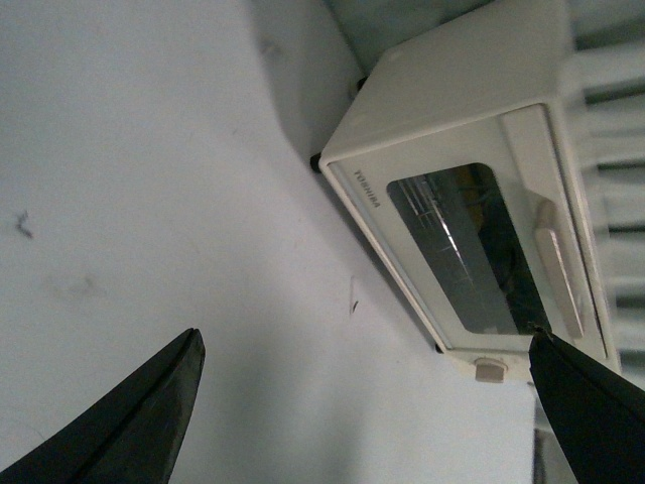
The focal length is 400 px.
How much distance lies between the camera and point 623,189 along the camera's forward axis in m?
0.439

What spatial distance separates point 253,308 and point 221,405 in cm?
7.0

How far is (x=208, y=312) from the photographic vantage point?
265 millimetres

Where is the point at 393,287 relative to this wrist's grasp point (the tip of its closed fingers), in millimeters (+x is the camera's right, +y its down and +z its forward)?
(72, 24, 356)

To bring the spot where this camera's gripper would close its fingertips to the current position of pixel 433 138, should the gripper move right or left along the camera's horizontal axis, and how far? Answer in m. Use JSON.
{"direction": "right", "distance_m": 0.067}

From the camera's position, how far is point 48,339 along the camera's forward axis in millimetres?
192

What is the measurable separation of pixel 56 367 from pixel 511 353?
16.03 inches

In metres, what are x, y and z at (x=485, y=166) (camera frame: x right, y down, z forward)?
(0.111, -0.055, 0.274)

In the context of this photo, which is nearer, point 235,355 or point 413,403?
point 235,355

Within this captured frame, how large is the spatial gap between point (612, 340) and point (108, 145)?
41.6cm

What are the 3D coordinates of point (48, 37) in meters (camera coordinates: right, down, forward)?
(-0.143, -0.109, 0.208)

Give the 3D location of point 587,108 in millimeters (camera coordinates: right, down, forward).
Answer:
(265, -139, 398)

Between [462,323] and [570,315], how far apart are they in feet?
0.393

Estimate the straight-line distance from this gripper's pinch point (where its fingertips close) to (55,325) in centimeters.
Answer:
16.8

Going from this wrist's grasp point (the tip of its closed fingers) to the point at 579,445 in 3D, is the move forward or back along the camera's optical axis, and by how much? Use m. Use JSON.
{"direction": "back", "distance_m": 0.019}

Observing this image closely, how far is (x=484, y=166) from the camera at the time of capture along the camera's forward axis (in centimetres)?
27.4

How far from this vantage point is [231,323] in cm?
27.8

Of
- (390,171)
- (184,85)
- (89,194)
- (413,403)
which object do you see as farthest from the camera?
(413,403)

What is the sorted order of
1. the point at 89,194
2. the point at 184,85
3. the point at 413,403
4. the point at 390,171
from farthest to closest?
the point at 413,403
the point at 390,171
the point at 184,85
the point at 89,194

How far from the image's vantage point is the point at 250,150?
0.311m

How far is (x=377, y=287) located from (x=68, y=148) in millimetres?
307

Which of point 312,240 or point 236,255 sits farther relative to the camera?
point 312,240

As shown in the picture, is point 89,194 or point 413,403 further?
point 413,403

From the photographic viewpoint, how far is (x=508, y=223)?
0.985ft

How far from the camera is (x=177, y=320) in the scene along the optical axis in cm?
24.7

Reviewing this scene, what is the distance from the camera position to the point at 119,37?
238mm

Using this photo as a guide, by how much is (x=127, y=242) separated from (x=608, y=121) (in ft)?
1.474
